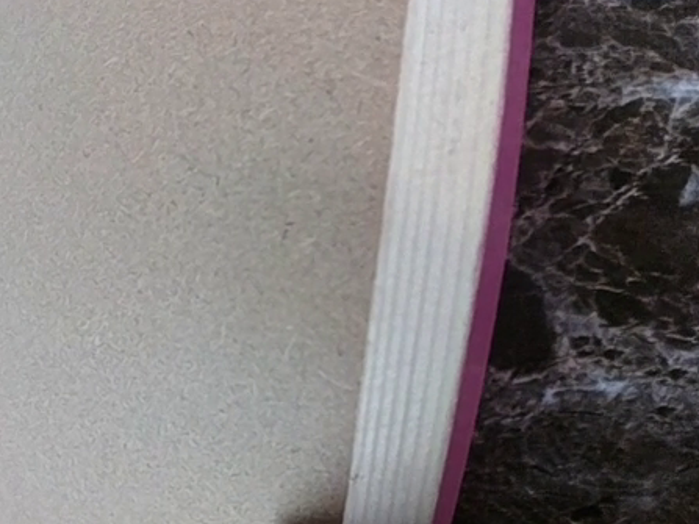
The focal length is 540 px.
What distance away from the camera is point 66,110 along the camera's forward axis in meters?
0.115

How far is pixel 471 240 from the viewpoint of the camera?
0.070 metres

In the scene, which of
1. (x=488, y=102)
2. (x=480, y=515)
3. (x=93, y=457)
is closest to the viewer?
(x=488, y=102)

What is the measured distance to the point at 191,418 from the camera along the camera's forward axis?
10.6 cm

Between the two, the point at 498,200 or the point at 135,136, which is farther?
the point at 135,136

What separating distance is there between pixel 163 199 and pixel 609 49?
87 millimetres

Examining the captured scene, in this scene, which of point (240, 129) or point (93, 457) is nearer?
point (240, 129)

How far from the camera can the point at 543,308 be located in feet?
0.266

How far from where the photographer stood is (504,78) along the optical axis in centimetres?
6.7

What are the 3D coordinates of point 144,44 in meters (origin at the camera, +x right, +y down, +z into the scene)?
(-0.044, -0.047, 0.104)

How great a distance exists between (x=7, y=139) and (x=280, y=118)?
91 mm

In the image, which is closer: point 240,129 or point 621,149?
point 621,149

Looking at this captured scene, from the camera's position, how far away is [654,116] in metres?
0.070

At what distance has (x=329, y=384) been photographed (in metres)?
0.093

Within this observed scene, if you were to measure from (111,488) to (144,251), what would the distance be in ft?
0.212

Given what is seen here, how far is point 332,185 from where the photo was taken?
0.090 meters

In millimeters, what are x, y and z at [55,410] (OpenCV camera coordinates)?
(-80, 39, 127)

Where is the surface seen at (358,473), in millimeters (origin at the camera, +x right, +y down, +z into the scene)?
(1, 33, 80)

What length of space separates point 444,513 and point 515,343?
3.1cm

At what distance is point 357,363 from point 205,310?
3.3 cm

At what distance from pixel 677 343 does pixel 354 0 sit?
0.077 metres

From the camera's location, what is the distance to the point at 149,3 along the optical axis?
103 millimetres

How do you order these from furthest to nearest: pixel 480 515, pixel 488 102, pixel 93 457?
pixel 93 457 → pixel 480 515 → pixel 488 102
